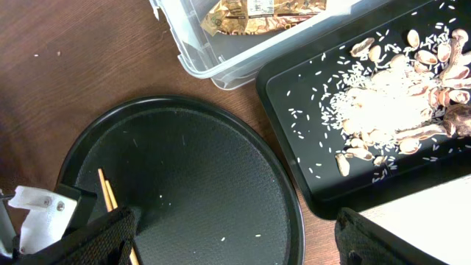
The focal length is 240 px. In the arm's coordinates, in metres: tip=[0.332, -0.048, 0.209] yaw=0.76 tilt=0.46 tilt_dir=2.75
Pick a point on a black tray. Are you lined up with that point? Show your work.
Black tray: at (195, 173)
Spot straight below the gripper: (266, 157)
Gap right in the picture ~ -0.096 m
Gap up in the picture ~ -0.025 m
Picture right, in the arm's axes = (cos(yaw), sin(yaw)) = (cos(0.76), sin(0.76)) = (0.725, 0.689)
Picture up, in the arm's axes = (-sin(yaw), cos(yaw)) = (-0.689, 0.725)
Move = gap right * picture right + gap up * picture up = -0.096 * (0.725, 0.689) + (-0.025) * (-0.689, 0.725) = (-0.052, -0.084) m
New position = tip + move = (0.332, -0.048) + (-0.052, -0.084) = (0.280, -0.132) m
Distance to move = sqrt((-0.052)**2 + (-0.084)**2) = 0.099 m
Lined up (within 0.02 m)? 0.099 >= 0.02, so no
